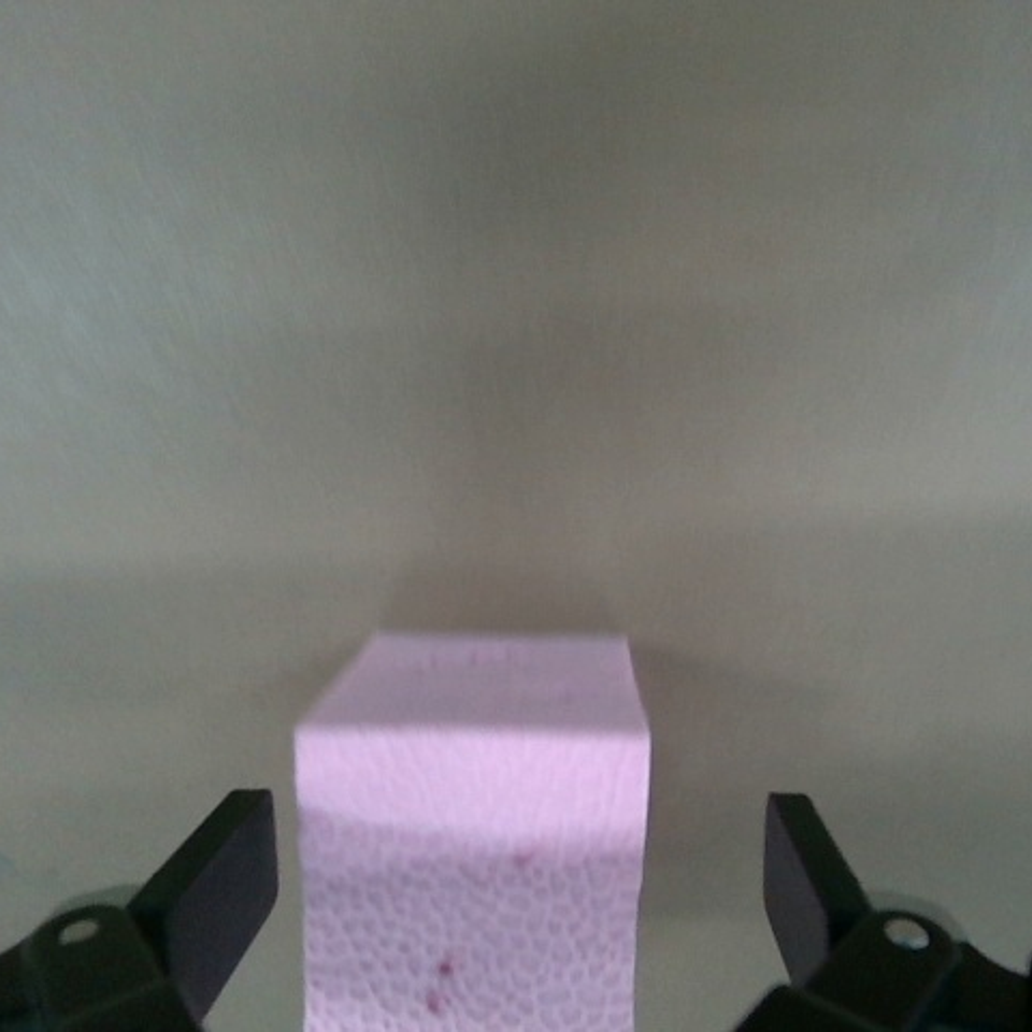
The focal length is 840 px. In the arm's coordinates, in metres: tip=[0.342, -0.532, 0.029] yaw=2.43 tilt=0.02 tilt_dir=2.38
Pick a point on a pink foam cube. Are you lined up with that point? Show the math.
Pink foam cube: pixel (474, 850)
Going straight down, the gripper lands at: (519, 840)
Offset right in the image ≈ -0.005 m
Offset up in the image ≈ 0.012 m
Image right, in the arm's axes = (cos(yaw), sin(yaw)) = (cos(2.43), sin(2.43)) = (-0.757, 0.653)
Image up, in the arm's axes = (-sin(yaw), cos(yaw)) = (-0.653, -0.757)
Move = offset right * image right + offset up * image up = -0.005 * (-0.757, 0.653) + 0.012 * (-0.653, -0.757) = (-0.004, -0.012) m
Target = tip + move = (0.342, -0.532) + (-0.004, -0.012) = (0.338, -0.544) m
Distance to move = sqrt((-0.004)^2 + (-0.012)^2) = 0.013 m
Lined up (within 0.02 m)? 0.013 < 0.02, so yes
